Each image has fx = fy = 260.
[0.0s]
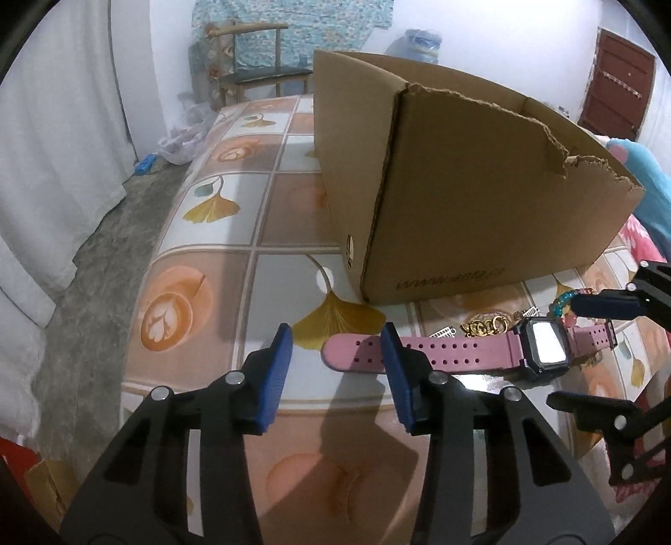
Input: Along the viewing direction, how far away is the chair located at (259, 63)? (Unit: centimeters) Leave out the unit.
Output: 128.2
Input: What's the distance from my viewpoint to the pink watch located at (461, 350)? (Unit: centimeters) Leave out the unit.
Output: 12.4
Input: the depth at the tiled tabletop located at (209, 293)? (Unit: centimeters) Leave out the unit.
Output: 14.0
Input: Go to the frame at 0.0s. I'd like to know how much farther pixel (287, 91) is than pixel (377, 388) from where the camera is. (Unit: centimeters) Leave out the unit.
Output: 122.4
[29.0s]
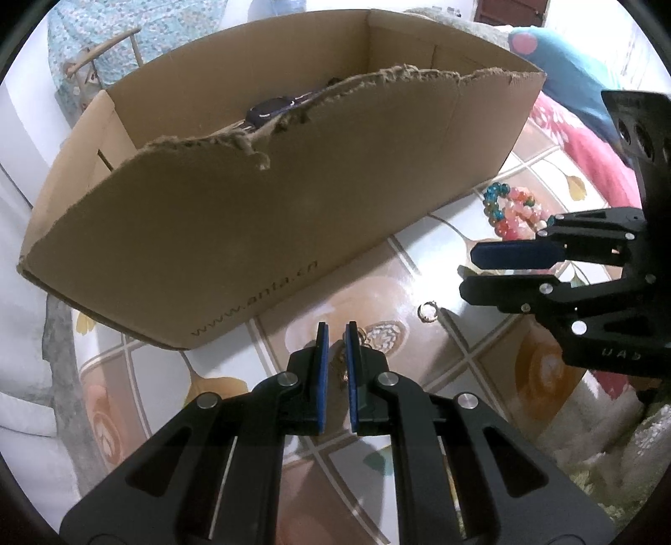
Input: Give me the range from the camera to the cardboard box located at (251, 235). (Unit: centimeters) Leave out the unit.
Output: 8.5
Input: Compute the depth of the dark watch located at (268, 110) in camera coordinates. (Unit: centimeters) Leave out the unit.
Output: 21.8
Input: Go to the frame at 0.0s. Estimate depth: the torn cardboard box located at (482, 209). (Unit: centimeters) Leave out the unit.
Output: 9.3
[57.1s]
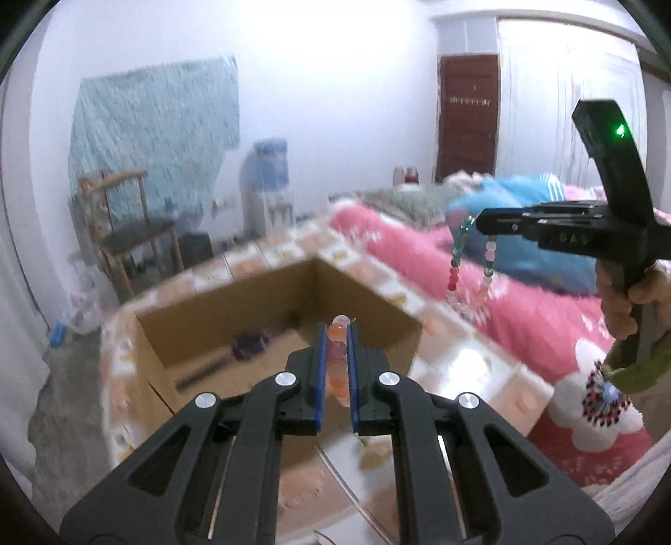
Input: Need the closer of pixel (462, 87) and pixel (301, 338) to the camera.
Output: pixel (301, 338)
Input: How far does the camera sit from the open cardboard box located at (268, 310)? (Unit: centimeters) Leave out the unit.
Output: 38.2
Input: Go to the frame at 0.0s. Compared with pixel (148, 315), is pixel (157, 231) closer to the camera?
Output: No
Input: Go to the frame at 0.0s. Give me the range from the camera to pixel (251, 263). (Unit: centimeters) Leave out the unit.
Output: 15.7
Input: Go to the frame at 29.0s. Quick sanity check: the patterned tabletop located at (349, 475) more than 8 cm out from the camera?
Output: Yes
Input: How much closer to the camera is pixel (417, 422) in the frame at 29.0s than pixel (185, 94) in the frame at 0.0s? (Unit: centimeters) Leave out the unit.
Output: 110.5
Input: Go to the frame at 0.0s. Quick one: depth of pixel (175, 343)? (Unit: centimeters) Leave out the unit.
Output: 11.8
